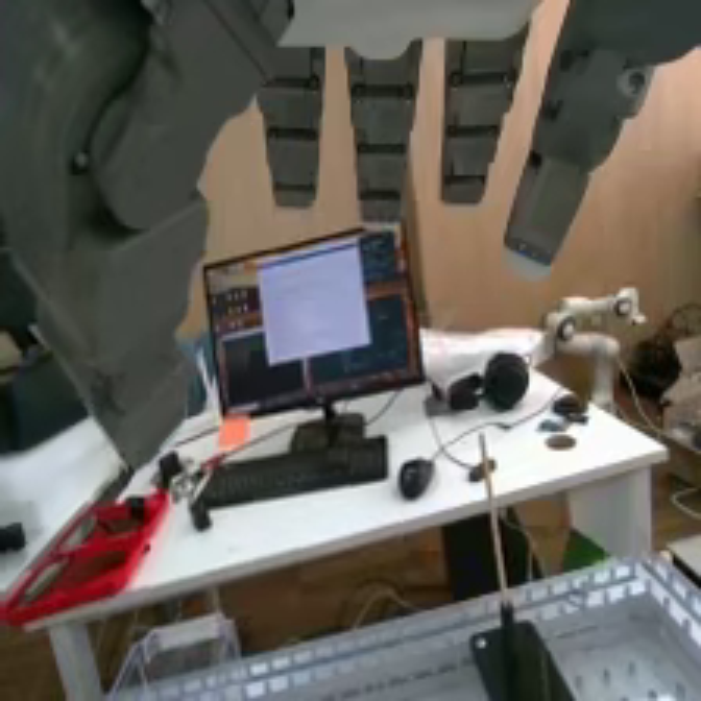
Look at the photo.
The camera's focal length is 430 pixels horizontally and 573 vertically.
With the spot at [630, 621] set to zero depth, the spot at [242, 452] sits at 72.4 centimeters.
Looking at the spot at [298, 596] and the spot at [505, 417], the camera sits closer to the spot at [505, 417].
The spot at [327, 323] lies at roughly 109.4 centimeters from the camera.
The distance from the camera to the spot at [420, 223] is 257.8 centimeters.
